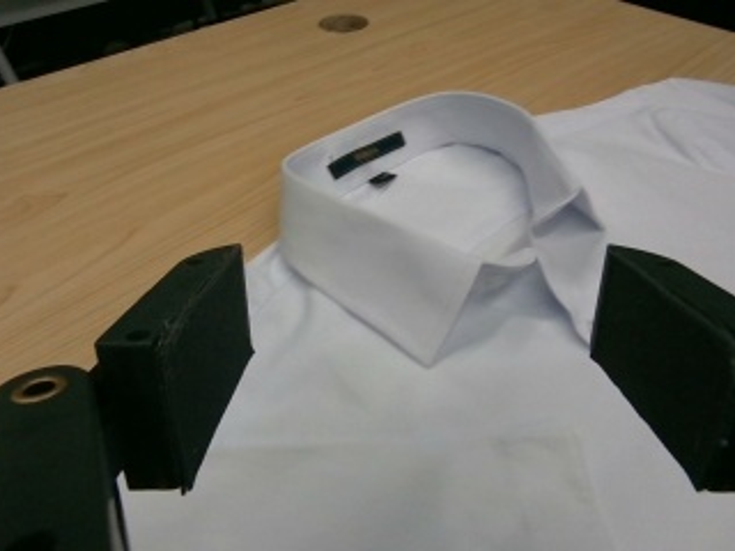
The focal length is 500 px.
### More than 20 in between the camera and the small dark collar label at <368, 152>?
Nope.

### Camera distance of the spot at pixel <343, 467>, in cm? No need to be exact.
19

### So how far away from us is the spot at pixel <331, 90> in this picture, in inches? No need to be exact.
15

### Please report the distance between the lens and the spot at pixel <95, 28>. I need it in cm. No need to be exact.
202

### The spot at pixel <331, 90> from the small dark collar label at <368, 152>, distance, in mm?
119

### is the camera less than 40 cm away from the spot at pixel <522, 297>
Yep.

